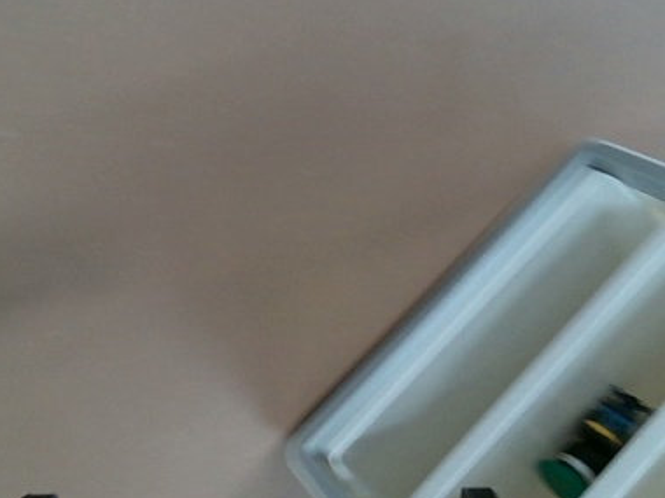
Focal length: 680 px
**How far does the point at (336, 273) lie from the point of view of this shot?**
38.4 centimeters

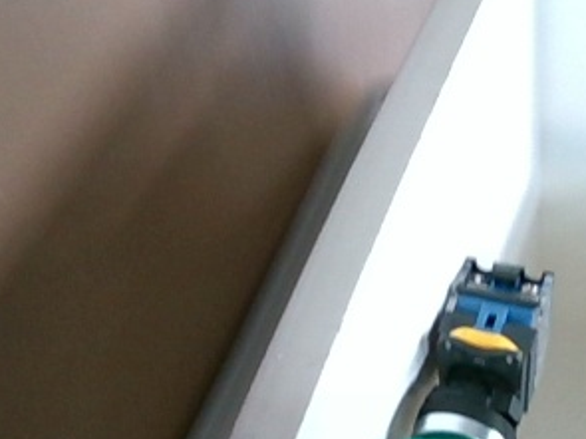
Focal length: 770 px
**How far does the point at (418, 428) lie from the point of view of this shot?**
22.0 centimeters

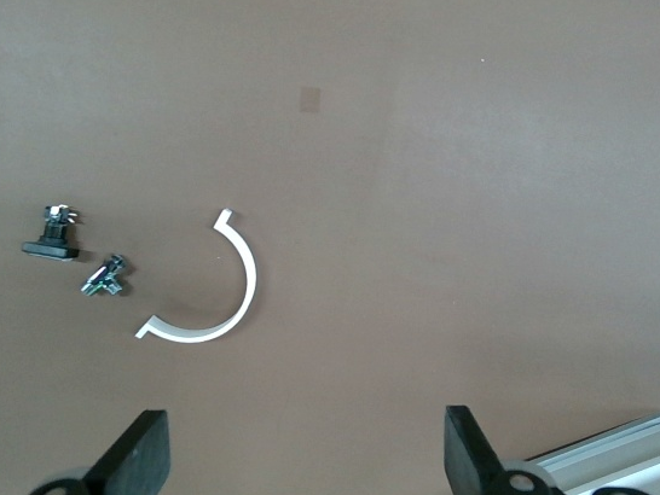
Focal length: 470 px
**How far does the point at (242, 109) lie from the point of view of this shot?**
56.0 centimeters

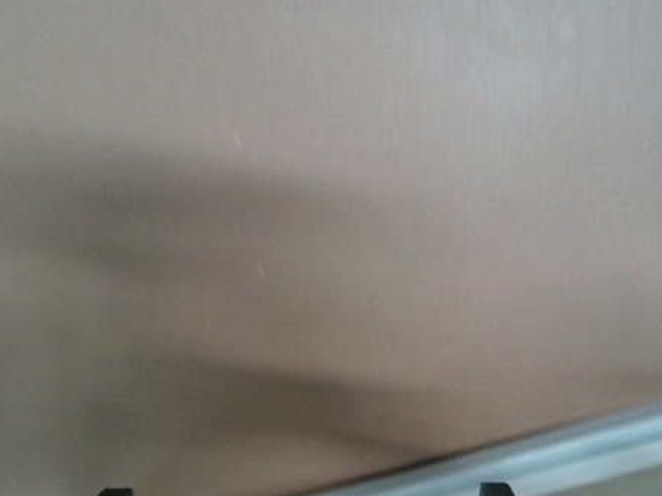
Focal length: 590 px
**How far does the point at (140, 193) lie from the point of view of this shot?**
20.7 centimeters

